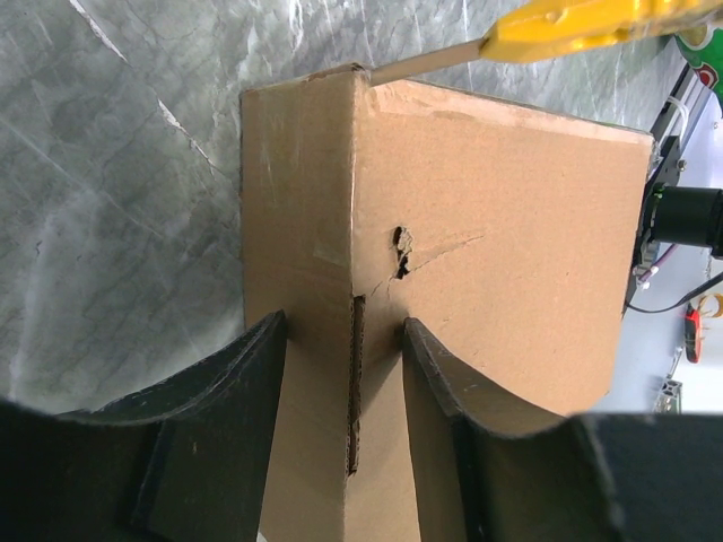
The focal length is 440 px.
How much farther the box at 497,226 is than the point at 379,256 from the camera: 4 cm.
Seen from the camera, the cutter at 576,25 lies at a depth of 8 cm.
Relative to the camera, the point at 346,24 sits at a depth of 18 cm.
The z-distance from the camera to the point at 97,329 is 14 cm.
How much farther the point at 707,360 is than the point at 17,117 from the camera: 77 cm.
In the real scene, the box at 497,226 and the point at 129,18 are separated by 14 cm, point to point.
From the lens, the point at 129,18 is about 13 cm away.
